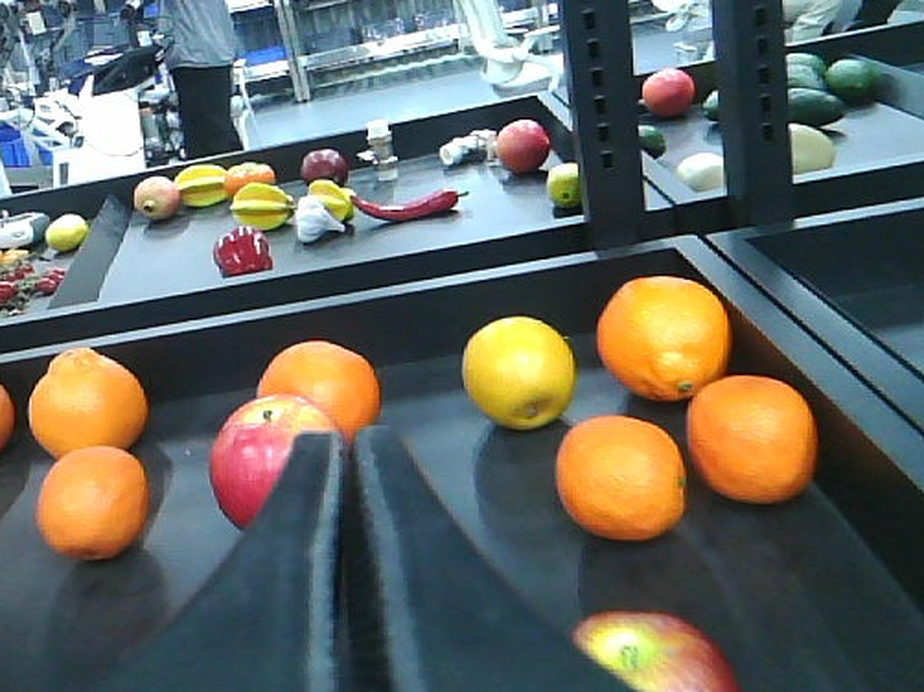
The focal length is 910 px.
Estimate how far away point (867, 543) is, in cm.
50.3
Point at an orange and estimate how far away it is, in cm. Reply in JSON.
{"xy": [751, 426], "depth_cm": 53.5}
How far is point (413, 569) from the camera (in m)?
0.083
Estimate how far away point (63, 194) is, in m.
1.630
